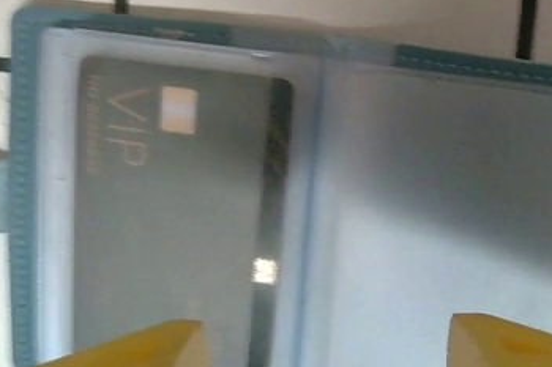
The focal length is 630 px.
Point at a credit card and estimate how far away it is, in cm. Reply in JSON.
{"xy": [182, 161], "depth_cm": 15.2}
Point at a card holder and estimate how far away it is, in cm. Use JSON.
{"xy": [451, 185], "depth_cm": 13.1}
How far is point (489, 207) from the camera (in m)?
0.13
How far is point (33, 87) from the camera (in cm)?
15.9
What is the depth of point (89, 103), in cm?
15.4
